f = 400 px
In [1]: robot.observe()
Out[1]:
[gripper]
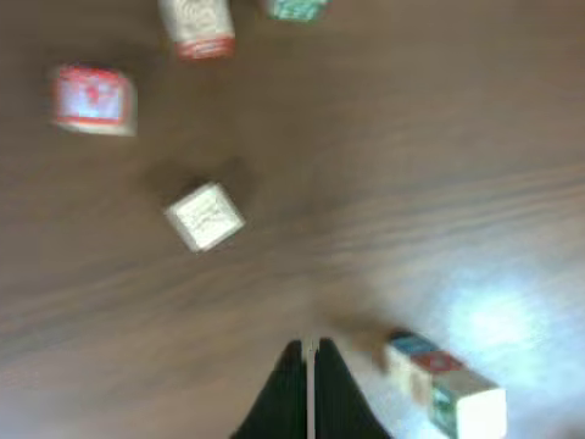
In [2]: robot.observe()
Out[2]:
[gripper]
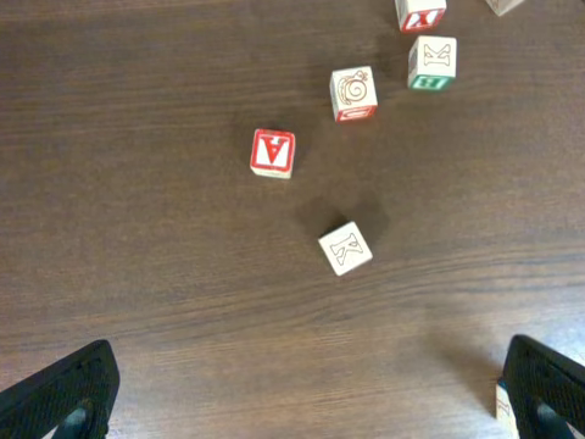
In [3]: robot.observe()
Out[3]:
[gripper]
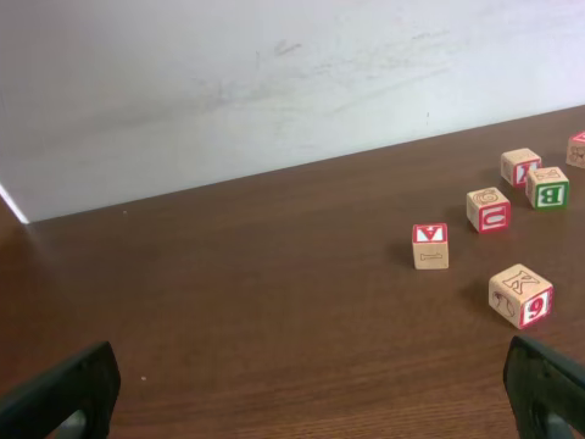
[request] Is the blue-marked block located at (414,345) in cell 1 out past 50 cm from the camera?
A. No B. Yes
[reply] A
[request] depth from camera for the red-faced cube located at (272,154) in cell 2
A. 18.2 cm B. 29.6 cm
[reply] B
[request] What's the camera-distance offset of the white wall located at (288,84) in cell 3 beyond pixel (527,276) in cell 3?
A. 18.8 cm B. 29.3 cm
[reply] B
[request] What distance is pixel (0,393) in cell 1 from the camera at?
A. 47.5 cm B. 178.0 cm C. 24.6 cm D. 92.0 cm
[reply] C
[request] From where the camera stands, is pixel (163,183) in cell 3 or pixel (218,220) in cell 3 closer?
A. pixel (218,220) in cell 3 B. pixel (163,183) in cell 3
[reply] A
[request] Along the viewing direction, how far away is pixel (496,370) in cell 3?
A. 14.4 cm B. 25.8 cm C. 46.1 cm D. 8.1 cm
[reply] B
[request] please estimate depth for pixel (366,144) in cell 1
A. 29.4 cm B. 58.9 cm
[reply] A
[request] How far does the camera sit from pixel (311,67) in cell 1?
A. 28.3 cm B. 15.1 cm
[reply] A
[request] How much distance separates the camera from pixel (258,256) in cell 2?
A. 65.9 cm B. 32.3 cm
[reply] B
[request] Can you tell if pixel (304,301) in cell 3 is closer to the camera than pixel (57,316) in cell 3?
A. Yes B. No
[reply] A
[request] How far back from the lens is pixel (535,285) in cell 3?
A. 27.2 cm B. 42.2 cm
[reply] A
